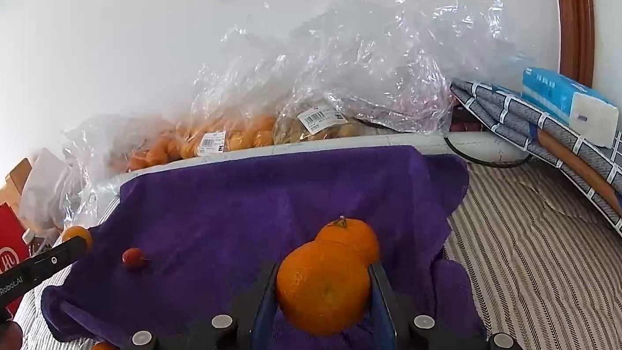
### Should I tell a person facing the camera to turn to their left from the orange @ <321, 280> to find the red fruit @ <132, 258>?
No.

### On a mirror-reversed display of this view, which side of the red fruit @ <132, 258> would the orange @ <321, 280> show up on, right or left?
Left.

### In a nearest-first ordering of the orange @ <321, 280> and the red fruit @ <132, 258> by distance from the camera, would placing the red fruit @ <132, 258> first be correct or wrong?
Wrong.

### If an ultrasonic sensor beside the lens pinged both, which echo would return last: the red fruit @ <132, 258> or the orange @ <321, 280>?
The red fruit.

